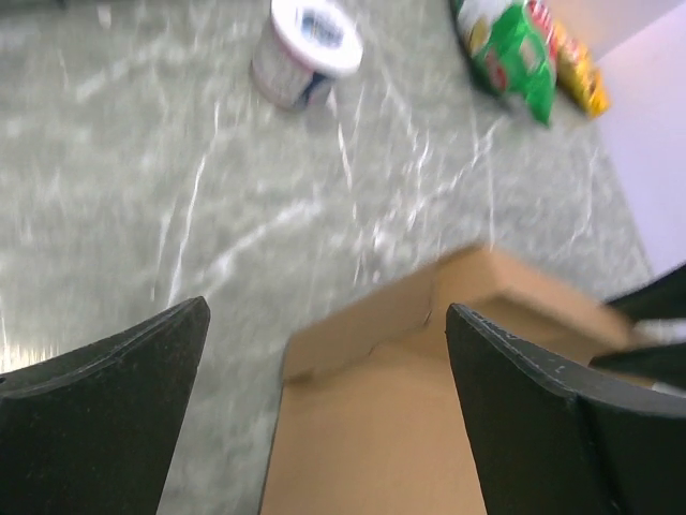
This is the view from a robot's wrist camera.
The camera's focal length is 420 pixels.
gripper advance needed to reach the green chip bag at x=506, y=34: 16 inches
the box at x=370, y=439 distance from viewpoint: 11 inches
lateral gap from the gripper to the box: right by 1 inch
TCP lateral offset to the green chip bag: right by 7 inches
